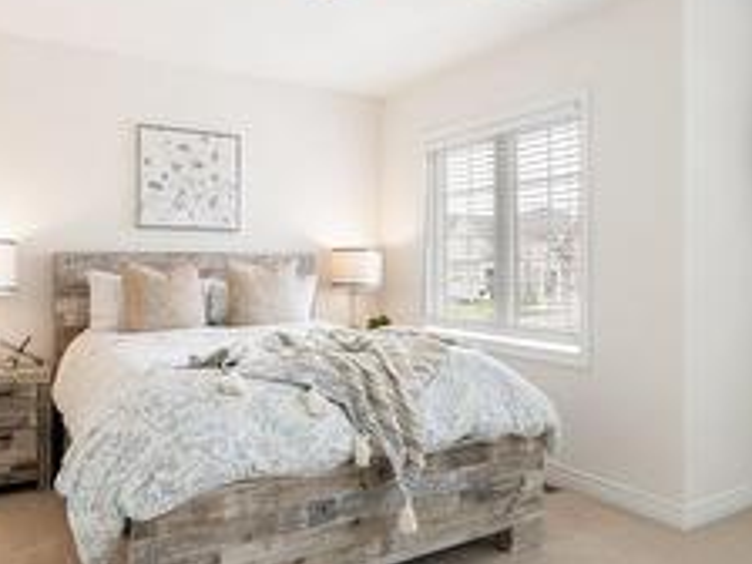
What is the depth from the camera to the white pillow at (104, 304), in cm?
384.6
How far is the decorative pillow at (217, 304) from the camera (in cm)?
416.2
